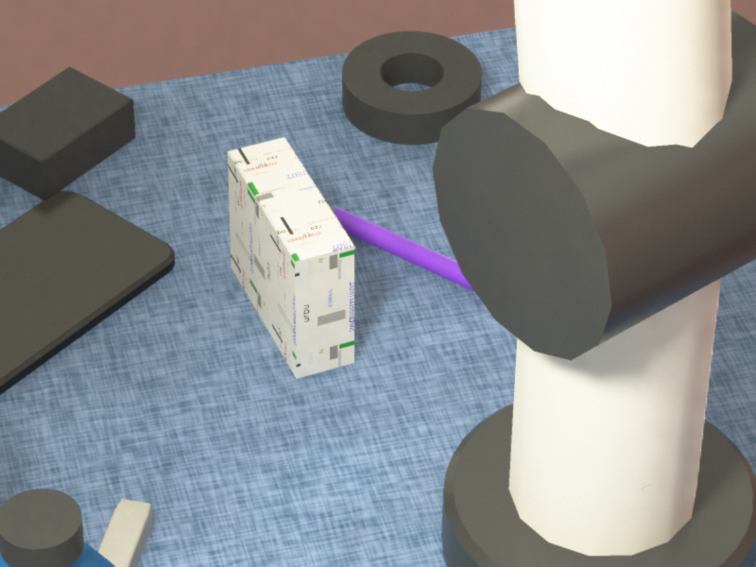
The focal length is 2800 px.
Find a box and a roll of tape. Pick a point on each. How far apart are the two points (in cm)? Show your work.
Box: at (62, 132), depth ≈ 134.9 cm
Roll of tape: at (404, 66), depth ≈ 141.7 cm
Offset across the image ≈ 16.9 cm
Depth offset = 141.7 - 134.9 = 6.8 cm
Total distance = √(offset across the image² + depth offset²) = √(16.9² + 6.8²) = 18.2 cm
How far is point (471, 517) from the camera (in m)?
1.14
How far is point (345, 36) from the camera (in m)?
2.57
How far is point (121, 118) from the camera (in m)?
1.37
